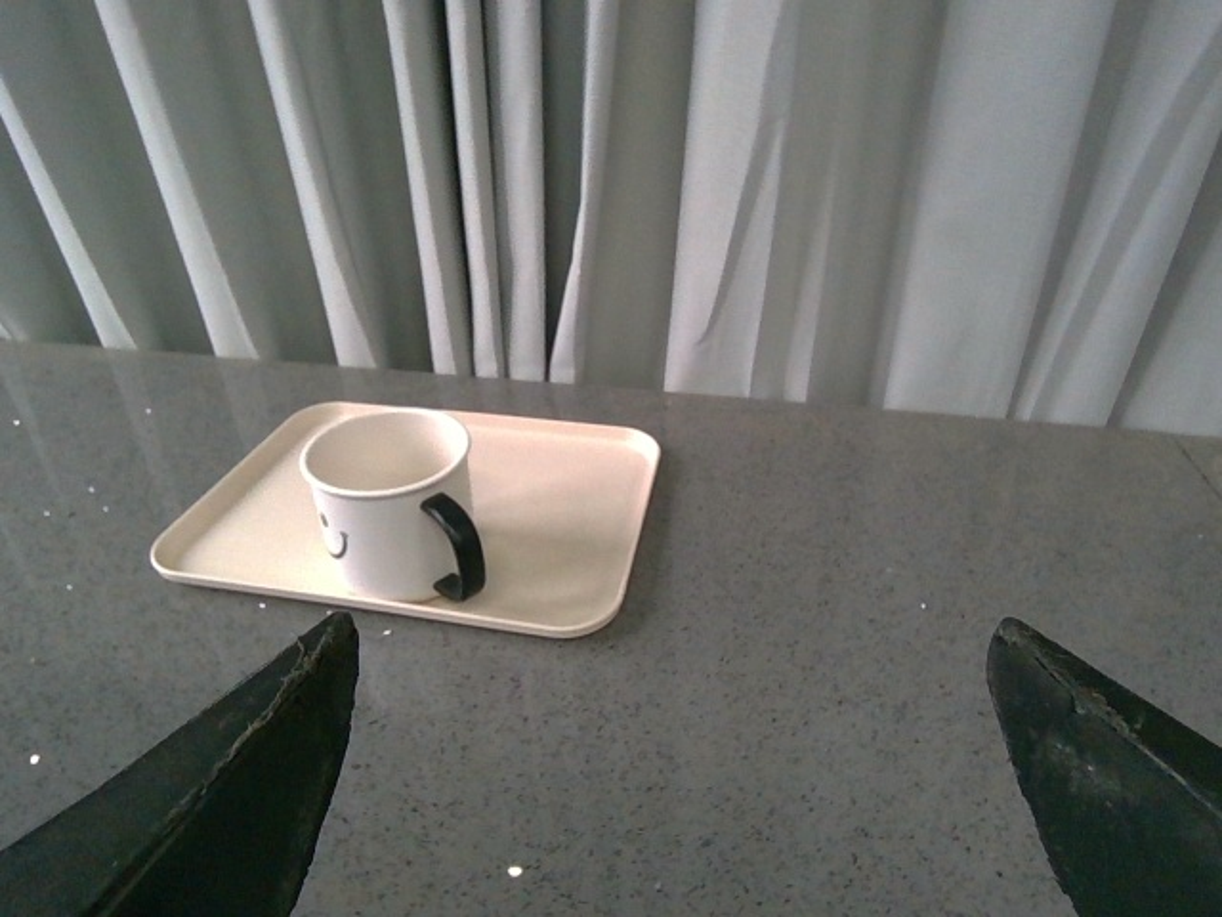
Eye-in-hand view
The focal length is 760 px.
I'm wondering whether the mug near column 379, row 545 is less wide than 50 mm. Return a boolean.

false

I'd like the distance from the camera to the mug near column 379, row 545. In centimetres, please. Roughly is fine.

around 42 cm

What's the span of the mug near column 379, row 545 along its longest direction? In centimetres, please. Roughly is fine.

around 12 cm

